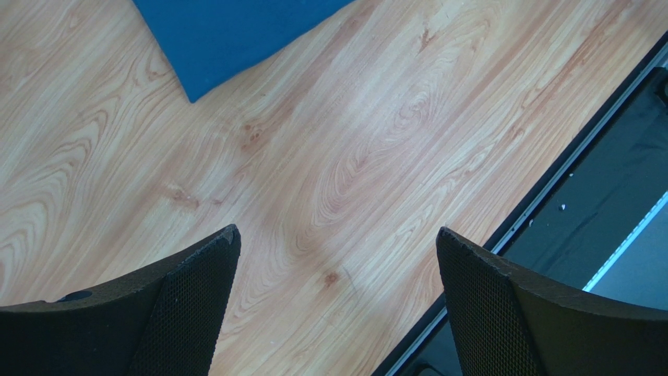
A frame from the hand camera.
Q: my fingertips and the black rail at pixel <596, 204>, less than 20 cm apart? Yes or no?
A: No
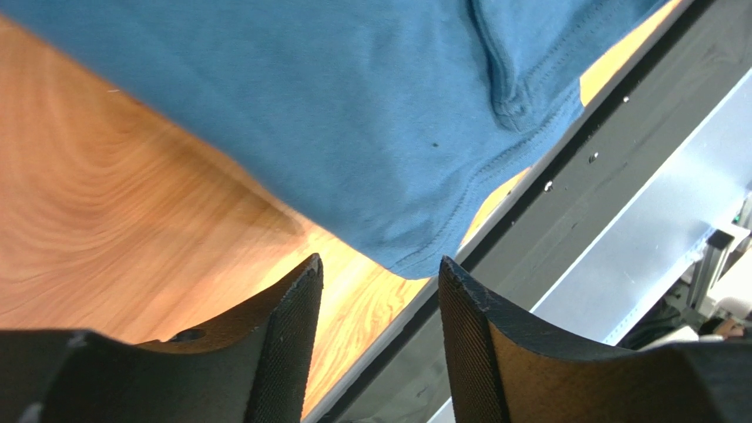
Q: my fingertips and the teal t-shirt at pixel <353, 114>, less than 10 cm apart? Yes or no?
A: Yes
